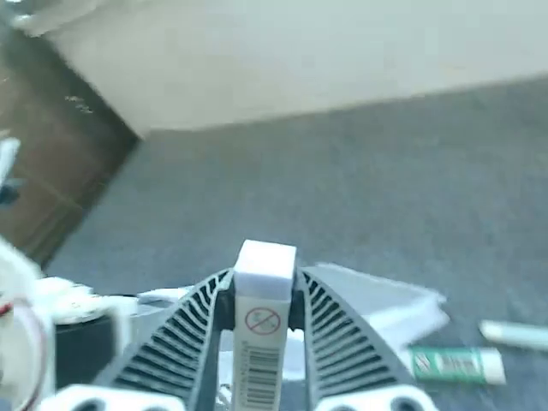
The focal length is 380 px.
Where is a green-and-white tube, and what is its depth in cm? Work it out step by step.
Pixel: (455, 363)
Endpoints: (456, 382), (458, 347)
Apparent size = √((458 − 456)² + (382 − 347)²) = 35 px
Real size ≈ 2.6 cm
Depth = focal length × real size ÷ apparent size = 380 × 2.6 ÷ 35 = 28.2 cm
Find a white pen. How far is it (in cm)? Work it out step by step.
Pixel: (515, 334)
Endpoints: (511, 346), (514, 323)
Apparent size = √((514 − 511)² + (346 − 323)²) = 23 px
Real size ≈ 1.7 cm
Depth = focal length × real size ÷ apparent size = 380 × 1.7 ÷ 23 = 28.1 cm
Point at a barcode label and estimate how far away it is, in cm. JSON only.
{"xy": [260, 370], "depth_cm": 13.4}
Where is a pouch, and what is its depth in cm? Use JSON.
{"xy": [377, 295], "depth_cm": 35.0}
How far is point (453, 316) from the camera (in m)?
0.310
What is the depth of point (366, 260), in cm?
37.8
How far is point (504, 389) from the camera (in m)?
0.265
